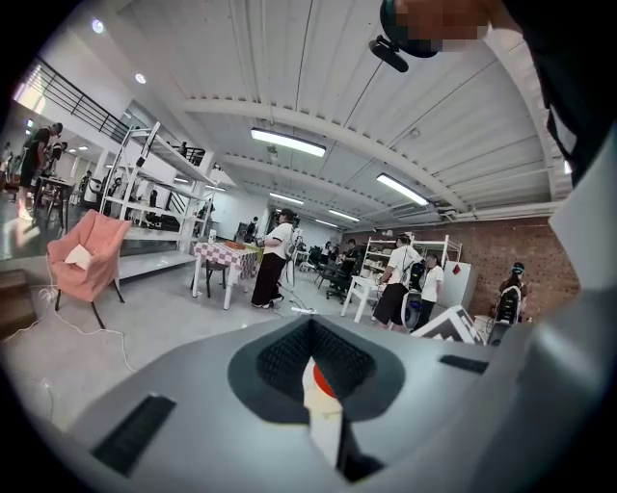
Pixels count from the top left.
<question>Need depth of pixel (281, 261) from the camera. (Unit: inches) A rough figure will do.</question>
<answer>around 74 inches</answer>
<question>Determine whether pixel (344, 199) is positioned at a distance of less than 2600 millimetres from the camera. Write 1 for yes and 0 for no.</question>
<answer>0</answer>
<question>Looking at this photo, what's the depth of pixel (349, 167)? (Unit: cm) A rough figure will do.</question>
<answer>around 264 centimetres</answer>
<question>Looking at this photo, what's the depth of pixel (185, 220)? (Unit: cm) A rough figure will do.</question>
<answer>around 253 centimetres</answer>
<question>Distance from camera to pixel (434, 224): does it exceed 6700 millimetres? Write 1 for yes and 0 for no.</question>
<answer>0</answer>
